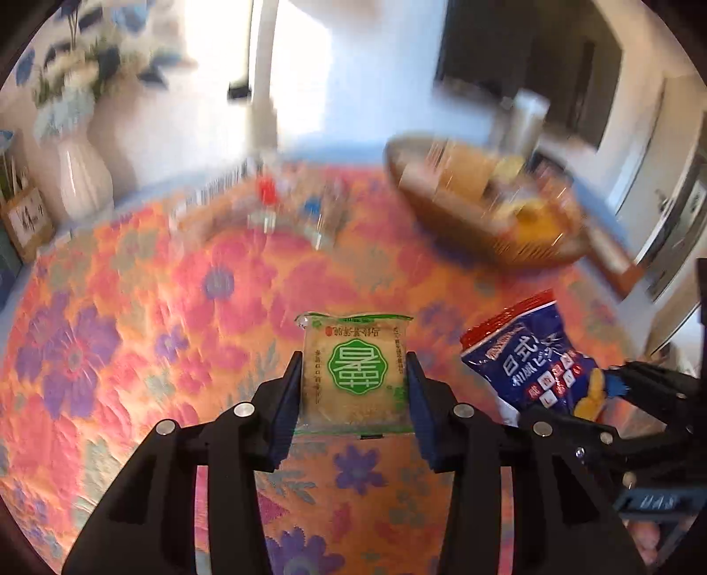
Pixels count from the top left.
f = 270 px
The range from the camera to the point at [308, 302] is 218 mm.
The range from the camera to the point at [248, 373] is 173 mm.
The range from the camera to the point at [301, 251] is 257 mm.
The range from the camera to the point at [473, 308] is 232 mm.
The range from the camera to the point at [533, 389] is 113 mm.
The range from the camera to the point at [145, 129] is 281 mm.
